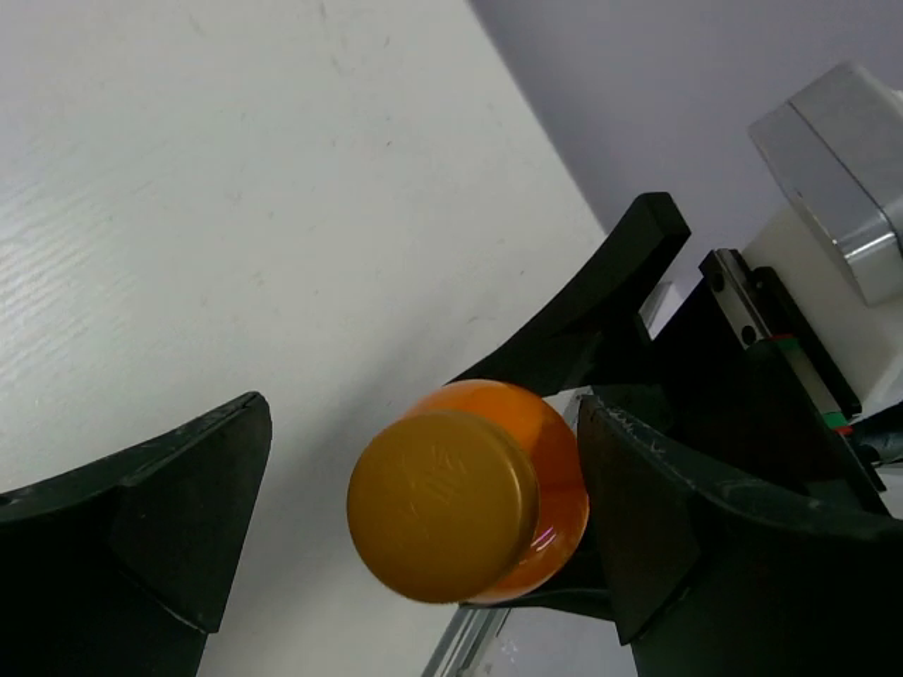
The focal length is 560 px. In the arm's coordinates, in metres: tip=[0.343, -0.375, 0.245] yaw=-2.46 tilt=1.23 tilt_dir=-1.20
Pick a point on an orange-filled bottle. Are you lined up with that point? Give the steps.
Orange-filled bottle: at (469, 504)
Spot straight below the gripper: (177, 439)
Gap right in the image ~ -0.009 m, ignoring height (the point only appears right of the landing spot because of the viewpoint)
Gap up in the image ~ -0.024 m
Image right, in the arm's axes = (cos(yaw), sin(yaw)) = (cos(-2.46), sin(-2.46)) = (-0.777, -0.630)
Image up, in the arm's axes = (-sin(yaw), cos(yaw)) = (0.630, -0.777)
Move = gap right * image right + gap up * image up = -0.009 * (-0.777, -0.630) + (-0.024) * (0.630, -0.777) = (-0.008, 0.024) m
Goal = tip + move = (0.343, -0.375) + (-0.008, 0.024) = (0.335, -0.351) m
Length of the move = sqrt((-0.008)**2 + 0.024**2) = 0.025 m
Lined up (within 0.02 m)? 0.025 >= 0.02, so no
